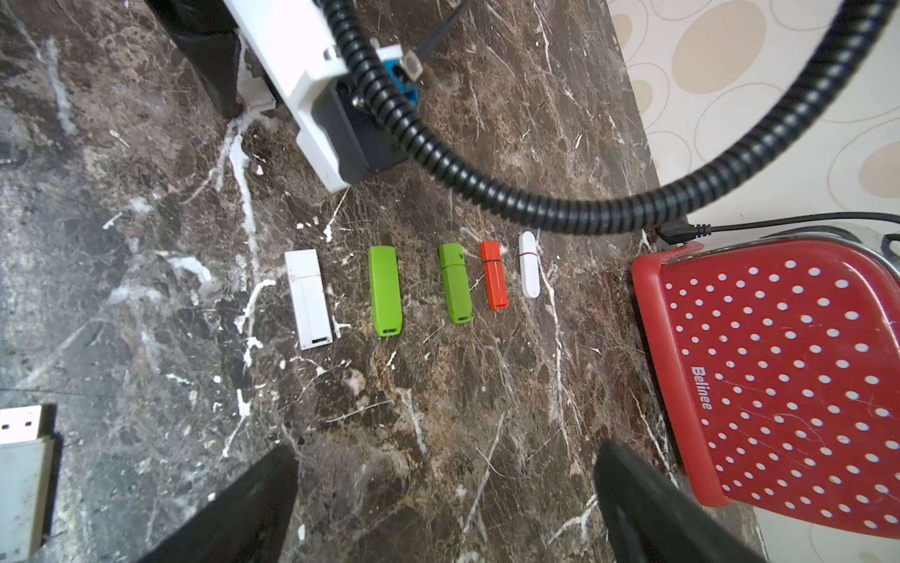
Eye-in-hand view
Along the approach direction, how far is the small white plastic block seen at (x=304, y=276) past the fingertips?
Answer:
Approximately 10.9 centimetres.
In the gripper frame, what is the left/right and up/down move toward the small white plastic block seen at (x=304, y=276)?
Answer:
8.9 centimetres left / 0.4 centimetres up.
